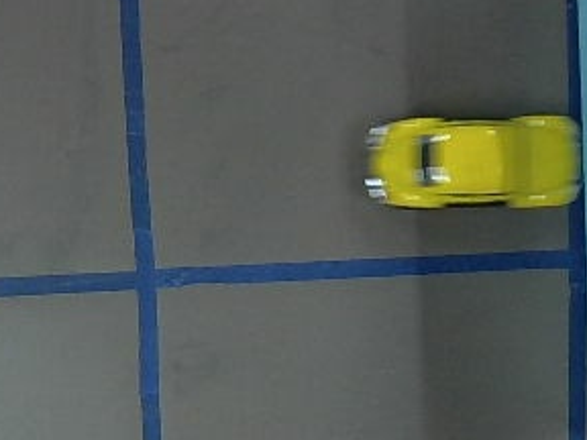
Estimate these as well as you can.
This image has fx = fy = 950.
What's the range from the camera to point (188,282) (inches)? I'd say 20.0 in.
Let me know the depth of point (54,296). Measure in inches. It's roughly 19.6 in from the lens.
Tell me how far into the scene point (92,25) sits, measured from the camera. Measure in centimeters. About 50.1 cm.
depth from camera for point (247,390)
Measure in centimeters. About 51.4 cm.
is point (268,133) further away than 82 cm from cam No.
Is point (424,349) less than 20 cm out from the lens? No.
